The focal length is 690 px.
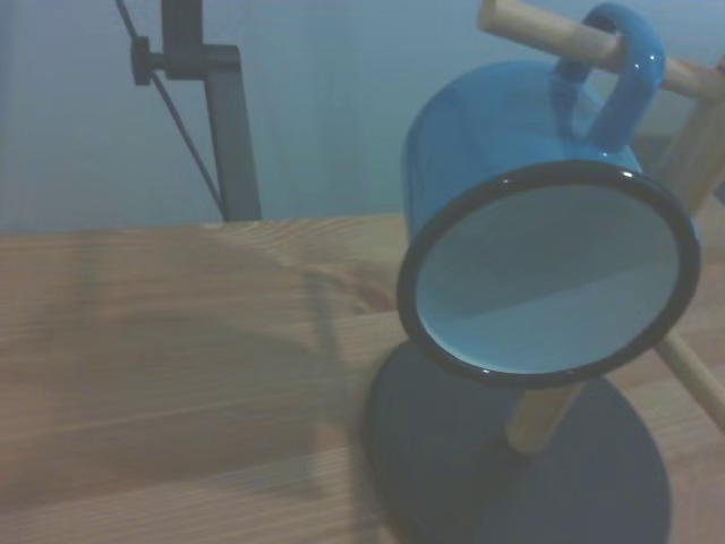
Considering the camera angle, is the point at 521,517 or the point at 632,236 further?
the point at 521,517

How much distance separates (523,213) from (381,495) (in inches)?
6.72

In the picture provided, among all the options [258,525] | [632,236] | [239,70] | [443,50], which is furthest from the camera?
[443,50]

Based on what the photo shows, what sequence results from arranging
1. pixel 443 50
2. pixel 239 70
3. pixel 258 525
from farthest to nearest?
pixel 443 50 > pixel 239 70 > pixel 258 525

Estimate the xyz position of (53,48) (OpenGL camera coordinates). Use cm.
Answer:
(-27.4, 20.3, -62.8)

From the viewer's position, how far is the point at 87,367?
34.0 centimetres

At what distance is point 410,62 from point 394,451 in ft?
1.711

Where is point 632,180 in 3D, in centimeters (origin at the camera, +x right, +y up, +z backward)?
(7.8, 2.7, -20.3)

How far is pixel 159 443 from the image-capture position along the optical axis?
320 millimetres

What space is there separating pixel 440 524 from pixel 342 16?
0.529 meters

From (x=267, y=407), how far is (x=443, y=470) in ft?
0.298

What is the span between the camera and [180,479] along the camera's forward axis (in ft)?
1.018

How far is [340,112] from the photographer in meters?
0.769

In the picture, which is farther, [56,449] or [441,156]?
[56,449]

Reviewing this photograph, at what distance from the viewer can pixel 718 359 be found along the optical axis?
451 mm

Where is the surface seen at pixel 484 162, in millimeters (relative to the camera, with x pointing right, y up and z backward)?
(37, 34, -208)

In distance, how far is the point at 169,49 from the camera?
0.491 meters

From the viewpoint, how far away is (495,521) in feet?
1.045

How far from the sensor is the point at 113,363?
0.345 meters

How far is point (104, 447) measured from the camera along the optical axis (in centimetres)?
31.3

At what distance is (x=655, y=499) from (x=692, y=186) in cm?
19.4

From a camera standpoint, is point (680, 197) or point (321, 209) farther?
point (321, 209)

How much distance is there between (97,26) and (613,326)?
1.823 ft
